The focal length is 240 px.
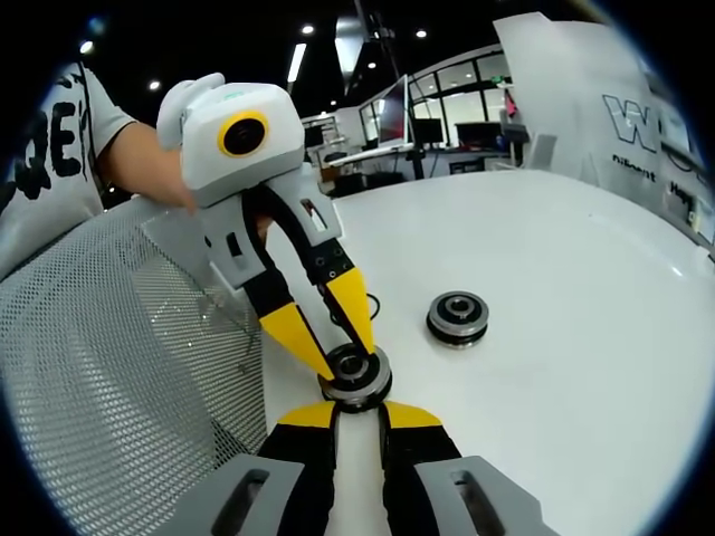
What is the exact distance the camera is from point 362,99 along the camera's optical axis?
3.736 m

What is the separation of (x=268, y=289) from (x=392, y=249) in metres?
0.194

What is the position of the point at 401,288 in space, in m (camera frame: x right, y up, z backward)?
(0.038, -0.003, -0.213)

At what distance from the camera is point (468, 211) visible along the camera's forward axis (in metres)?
0.364

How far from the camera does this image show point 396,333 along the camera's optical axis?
0.169 meters

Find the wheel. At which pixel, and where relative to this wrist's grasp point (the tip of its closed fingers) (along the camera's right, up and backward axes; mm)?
(358, 374), offset (-5, 14, 6)

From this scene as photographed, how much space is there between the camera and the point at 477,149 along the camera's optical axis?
183.1cm

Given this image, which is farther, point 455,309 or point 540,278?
point 540,278

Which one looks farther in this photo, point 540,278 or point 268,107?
point 540,278

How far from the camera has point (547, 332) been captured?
0.433 feet

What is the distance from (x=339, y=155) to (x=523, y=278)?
81.2 centimetres

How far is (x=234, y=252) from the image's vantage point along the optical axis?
0.398 ft

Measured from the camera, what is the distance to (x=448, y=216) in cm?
35.4

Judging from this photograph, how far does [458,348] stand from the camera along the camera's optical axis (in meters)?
0.143

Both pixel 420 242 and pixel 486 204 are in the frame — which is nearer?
pixel 420 242

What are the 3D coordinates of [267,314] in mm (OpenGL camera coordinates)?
(-47, -15, -114)

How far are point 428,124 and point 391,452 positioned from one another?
2.819 metres

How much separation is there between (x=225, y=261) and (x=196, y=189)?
1.78 inches
